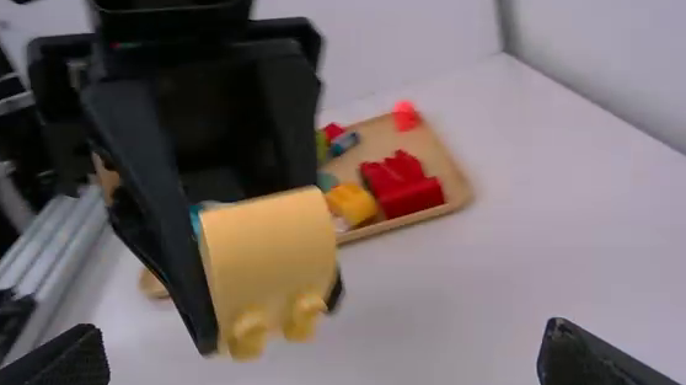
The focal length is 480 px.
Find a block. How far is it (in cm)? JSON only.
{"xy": [269, 257], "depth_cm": 12.0}
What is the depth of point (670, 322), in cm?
31.9
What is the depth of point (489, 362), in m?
0.335
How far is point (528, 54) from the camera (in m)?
0.780
